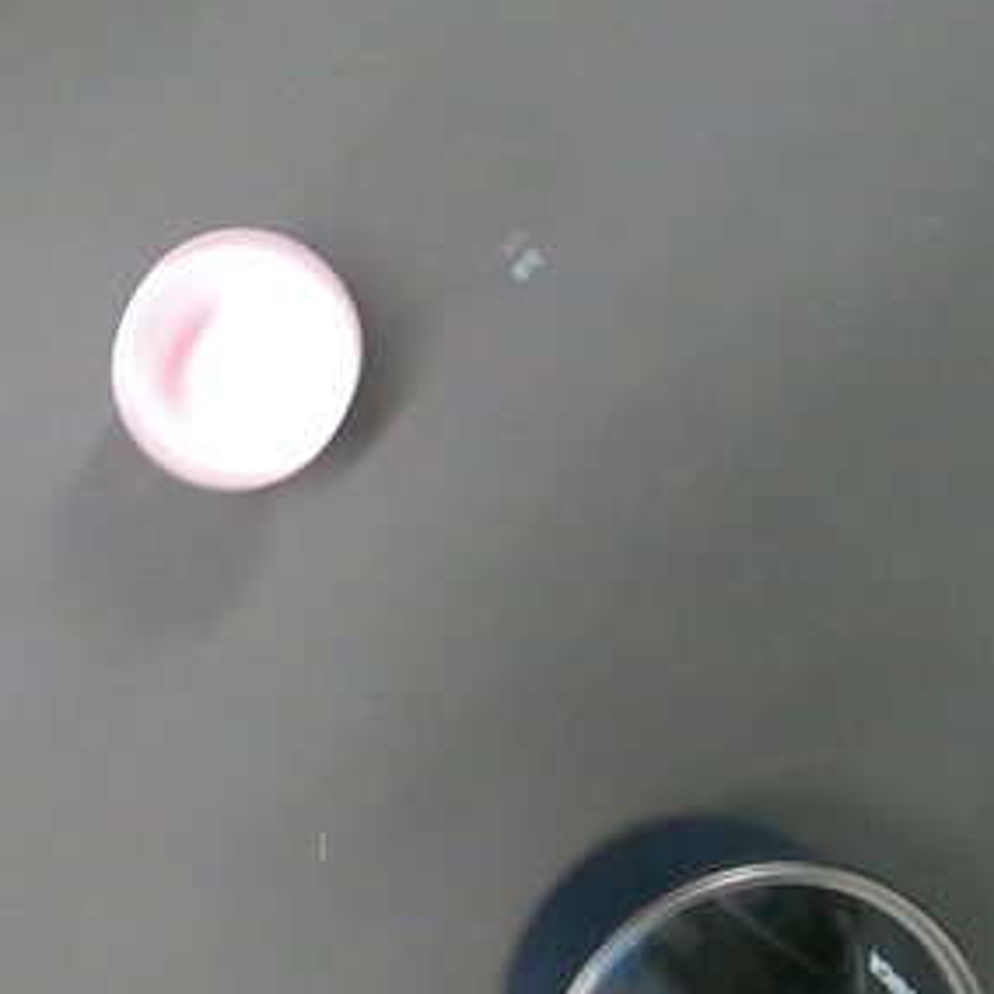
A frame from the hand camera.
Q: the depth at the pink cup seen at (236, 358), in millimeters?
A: 471mm
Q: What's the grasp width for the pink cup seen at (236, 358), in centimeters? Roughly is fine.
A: 8cm
